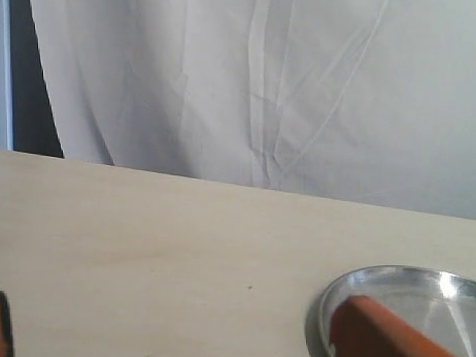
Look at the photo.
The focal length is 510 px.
- L/R offset to the plate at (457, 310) from the tips?
- Best guess: 25.9 centimeters to the right.
- After going 13 centimeters forward, am I still short of the plate? Return a boolean.
- True
